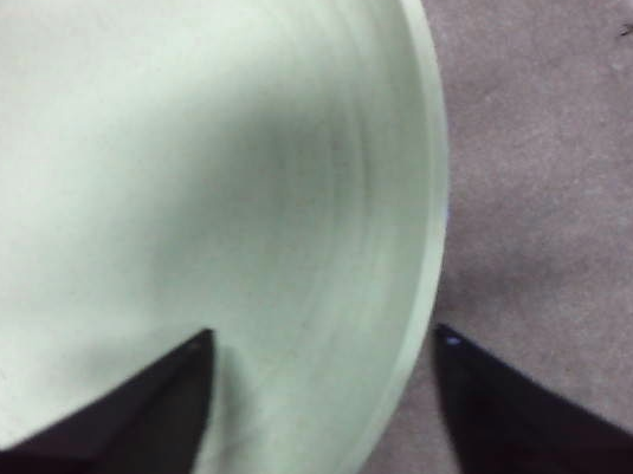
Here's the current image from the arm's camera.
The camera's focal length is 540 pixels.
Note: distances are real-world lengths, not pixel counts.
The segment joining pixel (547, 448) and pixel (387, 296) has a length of 4.4 centimeters.
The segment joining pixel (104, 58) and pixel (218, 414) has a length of 9.4 centimeters.
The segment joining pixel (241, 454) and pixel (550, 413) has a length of 7.3 centimeters.
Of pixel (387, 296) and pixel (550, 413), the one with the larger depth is pixel (387, 296).
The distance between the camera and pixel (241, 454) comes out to 12.9 centimeters.
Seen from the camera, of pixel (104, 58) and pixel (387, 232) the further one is pixel (104, 58).
